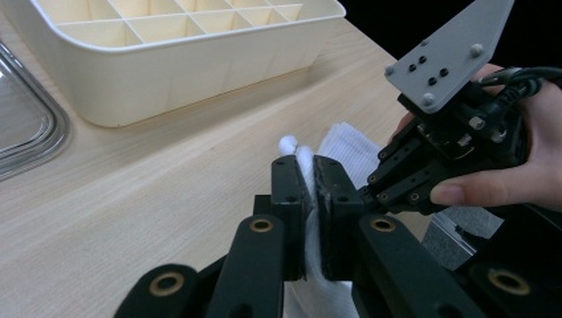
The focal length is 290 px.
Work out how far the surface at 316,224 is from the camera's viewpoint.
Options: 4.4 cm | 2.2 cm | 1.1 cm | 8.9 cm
8.9 cm
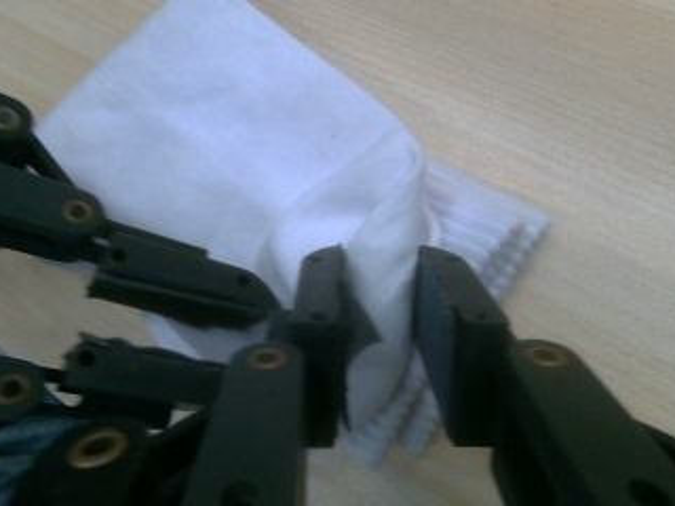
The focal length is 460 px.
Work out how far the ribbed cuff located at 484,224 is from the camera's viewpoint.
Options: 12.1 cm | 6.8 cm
12.1 cm
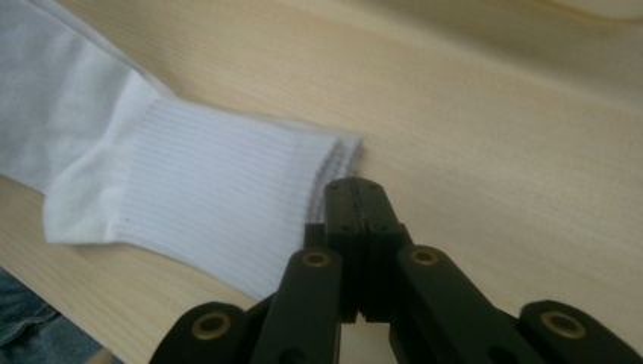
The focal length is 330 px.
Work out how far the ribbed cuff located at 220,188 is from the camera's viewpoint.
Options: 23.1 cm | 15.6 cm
15.6 cm
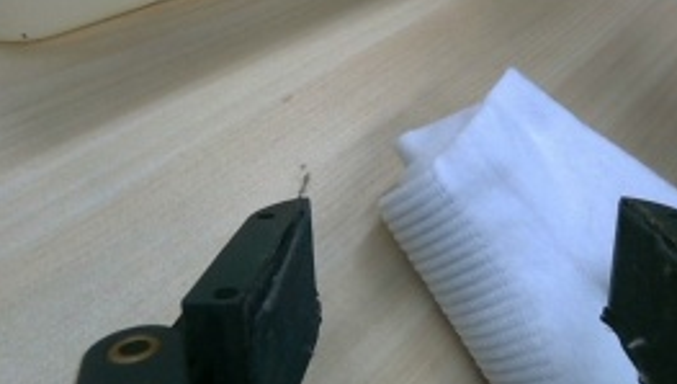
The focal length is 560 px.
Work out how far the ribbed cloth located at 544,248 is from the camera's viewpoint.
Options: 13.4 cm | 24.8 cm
13.4 cm
